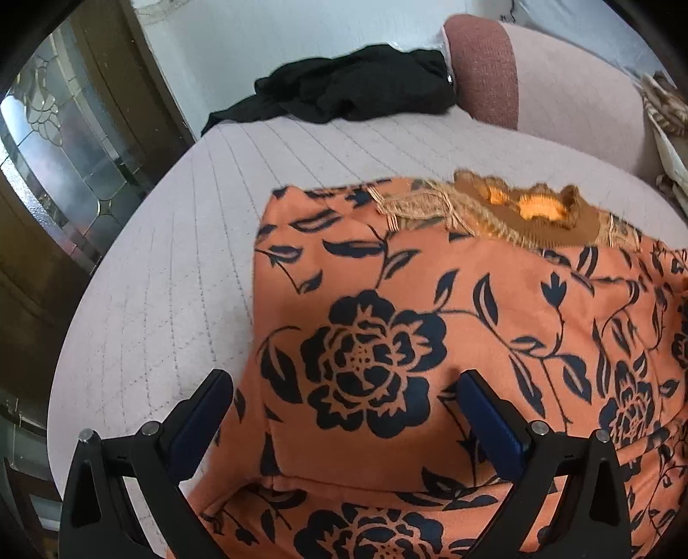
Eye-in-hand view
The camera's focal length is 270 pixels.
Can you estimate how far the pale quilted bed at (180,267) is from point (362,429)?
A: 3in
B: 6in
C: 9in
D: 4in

C: 9in

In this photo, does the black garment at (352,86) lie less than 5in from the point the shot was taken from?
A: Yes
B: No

B: No

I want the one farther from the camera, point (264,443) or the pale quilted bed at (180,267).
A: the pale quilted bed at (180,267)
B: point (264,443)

A: the pale quilted bed at (180,267)

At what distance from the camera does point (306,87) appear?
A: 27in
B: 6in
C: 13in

C: 13in

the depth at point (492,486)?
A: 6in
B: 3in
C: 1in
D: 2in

B: 3in

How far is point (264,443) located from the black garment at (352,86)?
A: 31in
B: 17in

B: 17in

